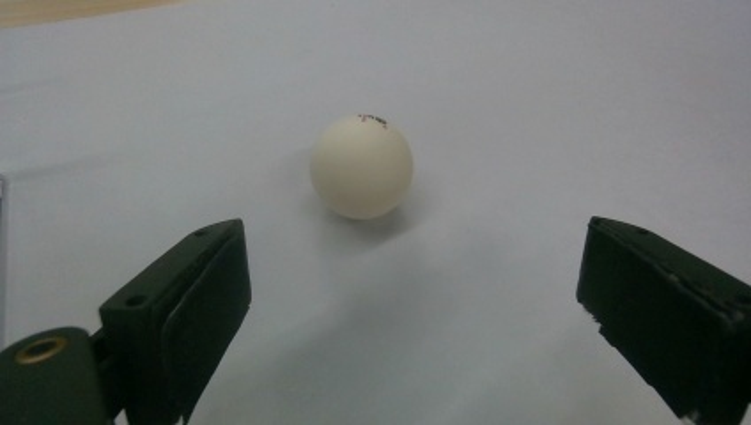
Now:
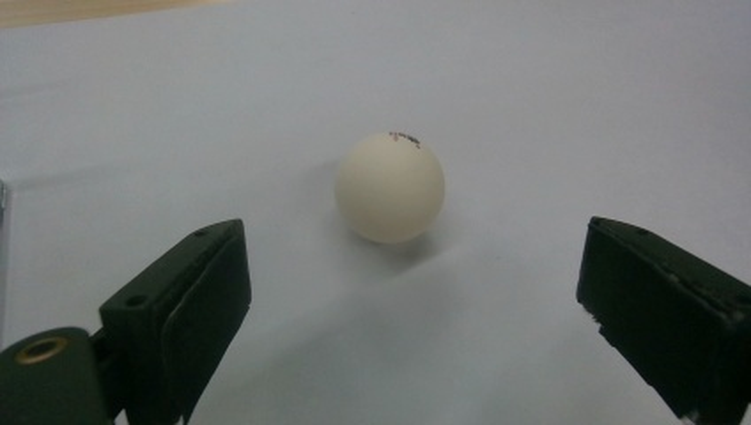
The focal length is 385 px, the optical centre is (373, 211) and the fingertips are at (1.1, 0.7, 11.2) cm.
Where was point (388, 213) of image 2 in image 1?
[360, 193]
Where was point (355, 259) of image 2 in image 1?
[341, 249]
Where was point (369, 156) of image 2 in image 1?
[339, 138]
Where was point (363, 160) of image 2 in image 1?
[335, 142]
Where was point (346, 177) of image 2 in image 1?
[319, 160]
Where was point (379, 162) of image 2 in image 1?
[349, 143]
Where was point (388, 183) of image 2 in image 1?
[358, 163]
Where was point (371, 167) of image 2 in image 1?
[341, 148]
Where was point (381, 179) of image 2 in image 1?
[351, 160]
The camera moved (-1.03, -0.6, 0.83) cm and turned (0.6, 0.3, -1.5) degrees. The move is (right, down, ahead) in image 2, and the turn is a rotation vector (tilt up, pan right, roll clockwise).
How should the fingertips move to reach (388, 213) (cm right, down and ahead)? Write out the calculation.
In image 1: (360, 193)
Lens distortion: small
With the camera's turn undone = (360, 193) rotated by (-0.6, -0.3, 1.5) degrees = (358, 197)
Parallax in x = 358 - 388 = -30 px
Pixels from centre = 358 - 373 = -15 px
Depth = (focal length * move right - pixels from centre * move ahead) / parallax = (385 * (-1.03) - (-15) * 0.83) / (-30) = (-396.55 - (-12.45)) / (-30) = -384.1 / (-30) = 12.8 cm
Right of the camera = (x - centre x) * depth / focal length = (388 - 373) * 12.8 / 385 = 0.5 cm
Down from the camera = (y - centre y) * depth / focal length = (213 - 211) * 12.8 / 385 = 0.1 cm
Offset = (right, down, depth) - fingertips = (0.5, 0.1, 12.8) - (1.1, 0.7, 11.2) = (-0.6, -0.6, 1.6) cm
Would the fingertips close on that exact spot? no
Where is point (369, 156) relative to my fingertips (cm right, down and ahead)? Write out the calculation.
In image 1: (339, 138)
Lens distortion: small
With the camera's turn undone = (339, 138) rotated by (-0.6, -0.3, 1.5) degrees = (339, 141)
Parallax in x = 339 - 369 = -30 px
Pixels from centre = 339 - 373 = -34 px
Depth = (focal length * move right - pixels from centre * move ahead) / parallax = (385 * (-1.03) - (-34) * 0.83) / (-30) = (-396.55 - (-28.22)) / (-30) = -368.33 / (-30) = 12.3 cm
Right of the camera = (x - centre x) * depth / focal length = (369 - 373) * 12.3 / 385 = -0.1 cm
Down from the camera = (y - centre y) * depth / focal length = (156 - 211) * 12.3 / 385 = -1.8 cm
Offset = (right, down, depth) - fingertips = (-0.1, -1.8, 12.3) - (1.1, 0.7, 11.2) = (-1.2, -2.5, 1.1) cm
Would the fingertips close on that exact spot? no
